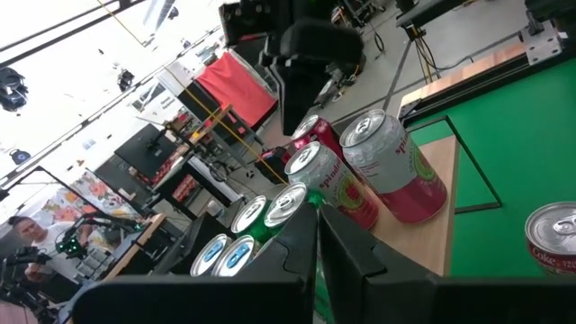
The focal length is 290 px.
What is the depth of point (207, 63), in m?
4.782
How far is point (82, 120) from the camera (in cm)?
375.9
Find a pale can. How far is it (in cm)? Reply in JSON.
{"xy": [382, 154], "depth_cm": 27.3}
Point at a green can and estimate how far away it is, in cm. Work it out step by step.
Pixel: (294, 194)
Edge pixels: (265, 221), (310, 192)
Size in pixels = sqrt((310 - 265)^2 + (221 - 192)^2) = 54 px
Physical size ≈ 5.1 cm
Distance = focal length * physical size / size in pixels = 290 * 5.1 / 54 = 27.4 cm
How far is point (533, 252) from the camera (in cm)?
26.0
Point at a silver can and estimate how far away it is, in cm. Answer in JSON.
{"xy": [209, 256], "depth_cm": 29.4}
